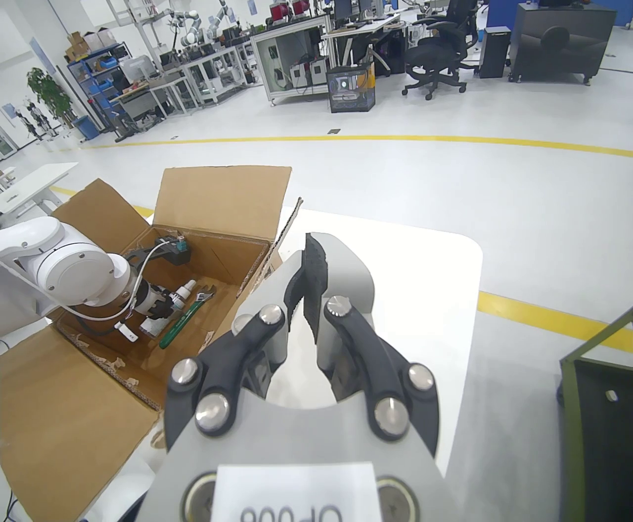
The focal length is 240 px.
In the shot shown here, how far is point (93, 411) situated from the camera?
0.746ft

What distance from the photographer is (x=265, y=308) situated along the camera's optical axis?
8.8 cm

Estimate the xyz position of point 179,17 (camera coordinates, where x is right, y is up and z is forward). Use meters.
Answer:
(-2.176, 4.048, 3.697)

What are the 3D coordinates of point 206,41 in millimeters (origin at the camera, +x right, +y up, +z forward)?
(-1790, 3777, 3967)

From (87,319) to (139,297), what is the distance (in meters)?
0.074

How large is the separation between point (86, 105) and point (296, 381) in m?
7.046

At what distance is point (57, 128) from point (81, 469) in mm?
7770

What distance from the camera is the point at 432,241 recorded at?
0.474 meters

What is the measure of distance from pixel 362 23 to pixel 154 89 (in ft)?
12.555

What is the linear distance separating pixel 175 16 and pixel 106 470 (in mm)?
5888

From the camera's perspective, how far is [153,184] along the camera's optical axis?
2.572 metres

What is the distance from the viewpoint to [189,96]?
4.361m

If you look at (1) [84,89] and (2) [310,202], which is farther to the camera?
(1) [84,89]

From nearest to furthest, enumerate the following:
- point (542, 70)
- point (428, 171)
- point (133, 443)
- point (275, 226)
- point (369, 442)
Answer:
point (369, 442) < point (133, 443) < point (275, 226) < point (428, 171) < point (542, 70)

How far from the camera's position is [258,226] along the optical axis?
0.364 meters

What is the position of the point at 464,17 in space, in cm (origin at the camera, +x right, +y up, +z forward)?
(151.7, 229.0, 203.5)

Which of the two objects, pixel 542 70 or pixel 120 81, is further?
pixel 120 81

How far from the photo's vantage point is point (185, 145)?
3.161 metres

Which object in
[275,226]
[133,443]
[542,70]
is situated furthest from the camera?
[542,70]

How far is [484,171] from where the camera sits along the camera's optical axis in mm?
1507

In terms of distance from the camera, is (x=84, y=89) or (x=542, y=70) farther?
(x=84, y=89)

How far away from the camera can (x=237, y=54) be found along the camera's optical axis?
4.276 m

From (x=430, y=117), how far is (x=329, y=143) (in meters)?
0.993
